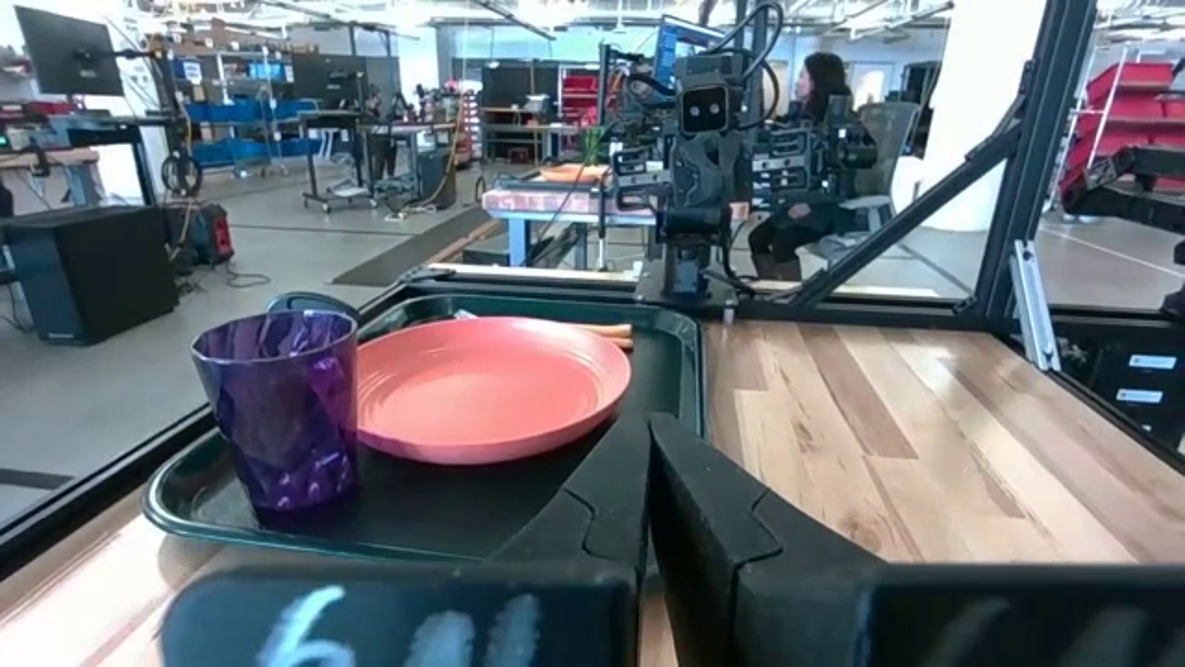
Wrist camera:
[request] If this photo were printed as a transparency, would the cup appear on the left or right when viewed face-down?
[reply] Right
[request] For someone standing behind the camera and looking the same way, is the cup to their left or right?
[reply] Left
